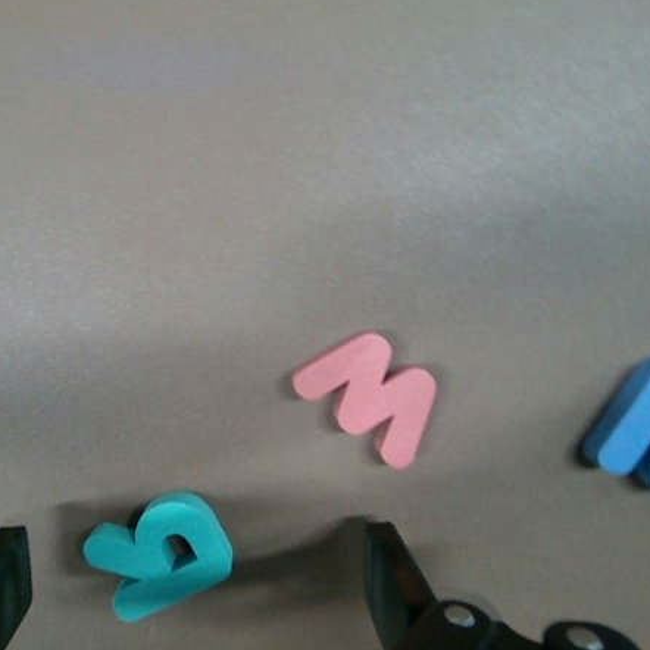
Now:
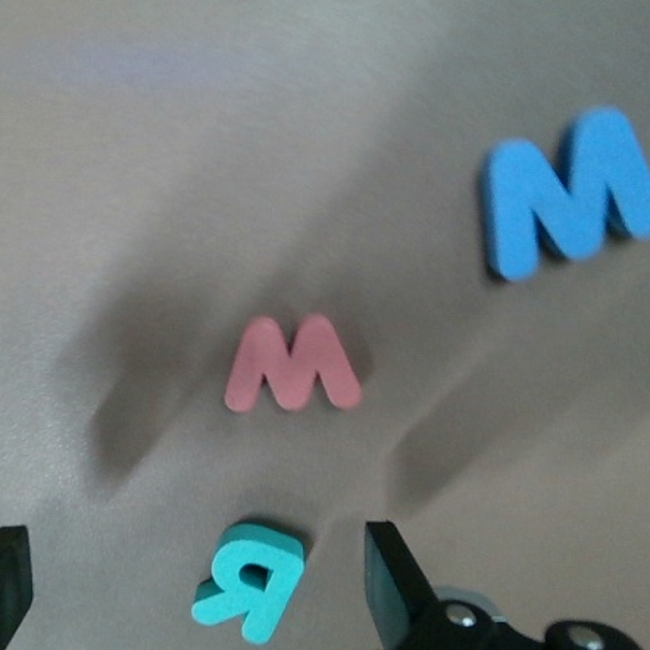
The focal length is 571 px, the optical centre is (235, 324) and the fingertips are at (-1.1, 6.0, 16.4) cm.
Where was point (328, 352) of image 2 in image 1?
[416, 407]
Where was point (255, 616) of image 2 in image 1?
[140, 589]
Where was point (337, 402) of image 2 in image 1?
[387, 454]
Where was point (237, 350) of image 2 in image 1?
[343, 344]
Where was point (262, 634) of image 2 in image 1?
[133, 610]
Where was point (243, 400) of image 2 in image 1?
[313, 389]
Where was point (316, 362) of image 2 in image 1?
[399, 408]
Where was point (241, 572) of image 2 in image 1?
[167, 538]
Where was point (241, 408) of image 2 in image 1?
[306, 394]
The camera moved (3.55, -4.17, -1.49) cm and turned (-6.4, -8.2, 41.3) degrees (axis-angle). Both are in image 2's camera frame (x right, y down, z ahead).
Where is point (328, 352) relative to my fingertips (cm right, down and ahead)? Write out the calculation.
Match in image 1: (416, 407)
Lens distortion: small
With the camera's turn undone = (416, 407) rotated by (6.4, 8.2, -41.3) degrees = (493, 173)
Disparity in y = 173 - 352 = -179 px
Pixels from centre = 173 - 324 = -151 px
Depth = (focal length * move down - pixels from centre * move ahead) / disparity = (571 * (-4.17) - (-151) * (-1.49)) / (-179) = (-2381.07 - 224.99) / (-179) = -2606.06 / (-179) = 14.6 cm
Right of the camera = (x - centre x) * depth / focal length = (328 - 235) * 14.6 / 571 = 2.4 cm
Down from the camera = (y - centre y) * depth / focal length = (352 - 324) * 14.6 / 571 = 0.7 cm
Offset = (right, down, depth) - fingertips = (2.4, 0.7, 14.6) - (-1.1, 6.0, 16.4) = (3.5, -5.3, -1.8) cm
Between the fingers? no
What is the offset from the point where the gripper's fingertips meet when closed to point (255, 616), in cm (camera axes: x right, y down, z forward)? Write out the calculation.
Match in image 1: (140, 589)
Lens distortion: small
With the camera's turn undone = (140, 589) rotated by (6.4, 8.2, -41.3) degrees = (387, 491)
Disparity in x = 387 - 255 = 132 px
Pixels from centre = 387 - 235 = 152 px
Depth = (focal length * move right - pixels from centre * move ahead) / disparity = (571 * 3.55 - 152 * (-1.49)) / 132 = (2027.05 - (-226.48)) / 132 = 2253.53 / 132 = 17.1 cm
Right of the camera = (x - centre x) * depth / focal length = (255 - 235) * 17.1 / 571 = 0.6 cm
Down from the camera = (y - centre y) * depth / focal length = (616 - 324) * 17.1 / 571 = 8.7 cm
Offset = (right, down, depth) - fingertips = (0.6, 8.7, 17.1) - (-1.1, 6.0, 16.4) = (1.7, 2.7, 0.7) cm
Between the fingers? no
